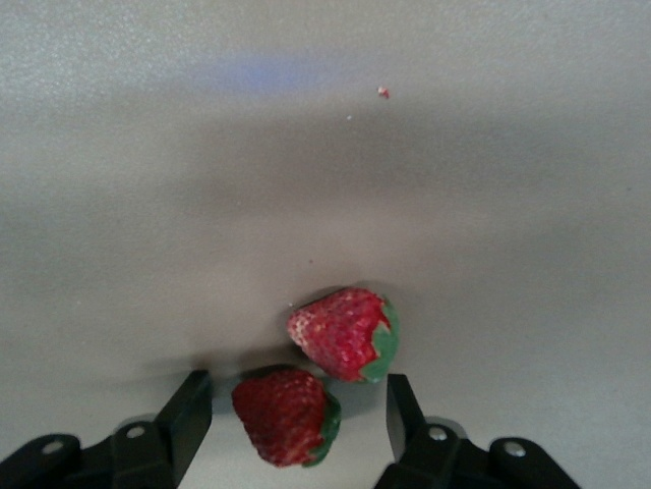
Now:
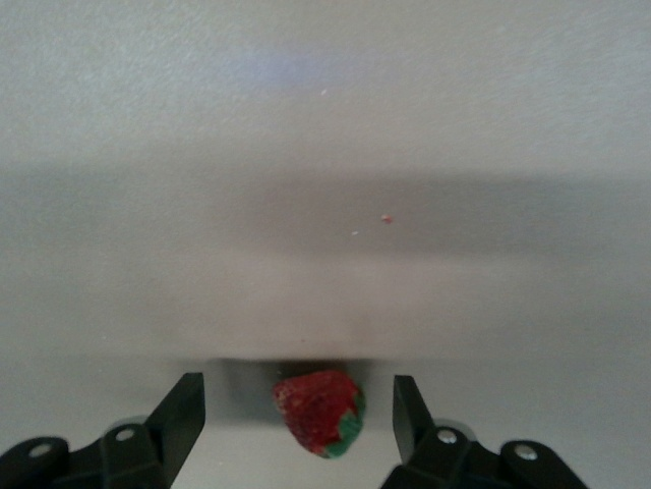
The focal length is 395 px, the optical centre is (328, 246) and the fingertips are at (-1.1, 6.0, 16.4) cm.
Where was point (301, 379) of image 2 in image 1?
[318, 305]
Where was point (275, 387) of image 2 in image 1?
[290, 320]
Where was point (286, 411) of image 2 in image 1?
[307, 341]
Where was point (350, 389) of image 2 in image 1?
[377, 302]
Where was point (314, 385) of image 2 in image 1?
[334, 307]
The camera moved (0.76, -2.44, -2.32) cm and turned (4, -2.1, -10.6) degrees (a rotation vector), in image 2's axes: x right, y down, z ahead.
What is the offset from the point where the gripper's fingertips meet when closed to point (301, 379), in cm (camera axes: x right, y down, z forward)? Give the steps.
Match in image 1: (318, 305)
Lens distortion: small
Corrected for the turn = (318, 305) rotated by (-4, 2.1, 10.6) degrees = (319, 332)
Shift in y = 332 − 379 = -47 px
Pixels from centre = 332 − 246 = 86 px
Depth = (focal length × move down − pixels from centre × move ahead) ÷ shift = (395 × (-2.44) − 86 × (-2.32)) ÷ (-47) = (-963.8 − (-199.52)) ÷ (-47) = -764.28 ÷ (-47) = 16.3 cm
Right of the camera = (x − centre x) × depth ÷ focal length = (301 − 328) × 16.3 ÷ 395 = -1.1 cm
Down from the camera = (y − centre y) × depth ÷ focal length = (379 − 246) × 16.3 ÷ 395 = 5.5 cm
Offset = (right, down, depth) − fingertips = (-1.1, 5.5, 16.3) − (-1.1, 6.0, 16.4) = (0.0, -0.5, -0.1) cm
Between the fingers? yes
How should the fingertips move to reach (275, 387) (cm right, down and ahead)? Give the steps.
Match in image 1: (290, 320)
Lens distortion: small
Corrected for the turn = (290, 320) rotated by (-4, 2.1, 10.6) degrees = (288, 341)
Shift in y = 341 − 387 = -46 px
Pixels from centre = 341 − 246 = 95 px
Depth = (focal length × move down − pixels from centre × move ahead) ÷ shift = (395 × (-2.44) − 95 × (-2.32)) ÷ (-46) = (-963.8 − (-220.4)) ÷ (-46) = -743.4 ÷ (-46) = 16.2 cm
Right of the camera = (x − centre x) × depth ÷ focal length = (275 − 328) × 16.2 ÷ 395 = -2.2 cm
Down from the camera = (y − centre y) × depth ÷ focal length = (387 − 246) × 16.2 ÷ 395 = 5.8 cm
Offset = (right, down, depth) − fingertips = (-2.2, 5.8, 16.2) − (-1.1, 6.0, 16.4) = (-1.1, -0.2, -0.2) cm
Between the fingers? yes
